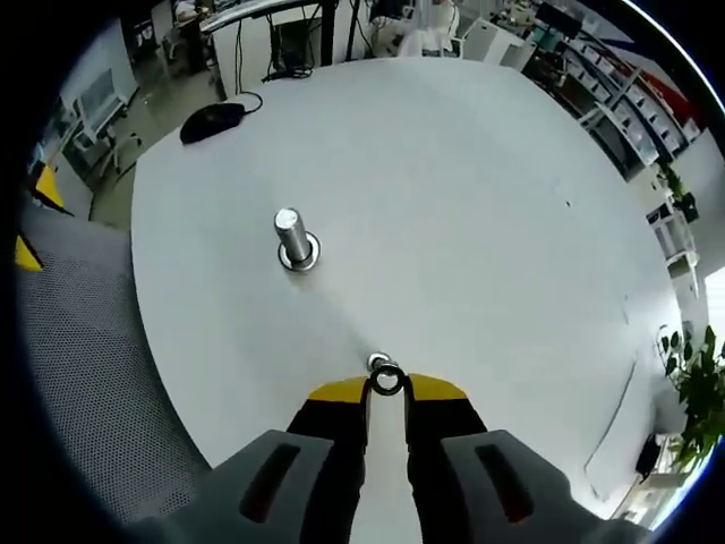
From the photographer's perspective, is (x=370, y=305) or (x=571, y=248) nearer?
(x=370, y=305)

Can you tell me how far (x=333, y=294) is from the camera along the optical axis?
8.02 inches

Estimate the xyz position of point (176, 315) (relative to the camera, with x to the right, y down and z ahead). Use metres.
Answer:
(-0.199, 0.045, 0.173)

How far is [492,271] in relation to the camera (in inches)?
9.16

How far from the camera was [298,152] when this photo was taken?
0.255m

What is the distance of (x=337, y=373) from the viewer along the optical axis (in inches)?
7.14

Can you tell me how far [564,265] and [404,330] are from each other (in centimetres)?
25.2

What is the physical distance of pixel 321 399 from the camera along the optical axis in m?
0.083

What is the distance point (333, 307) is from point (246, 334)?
0.083 m

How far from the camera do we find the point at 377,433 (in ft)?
0.547

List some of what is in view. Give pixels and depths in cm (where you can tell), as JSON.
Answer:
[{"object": "larger bolt", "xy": [292, 236], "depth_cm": 15.8}, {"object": "threaded stud", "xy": [377, 363]}]

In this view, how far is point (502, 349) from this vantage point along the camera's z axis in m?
0.205

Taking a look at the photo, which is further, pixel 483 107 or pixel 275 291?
pixel 483 107

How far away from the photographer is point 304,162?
0.249 m

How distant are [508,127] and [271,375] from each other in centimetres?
54.1

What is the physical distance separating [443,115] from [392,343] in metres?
0.361

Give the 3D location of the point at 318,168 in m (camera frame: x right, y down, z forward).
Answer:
(-0.065, -0.117, 0.249)
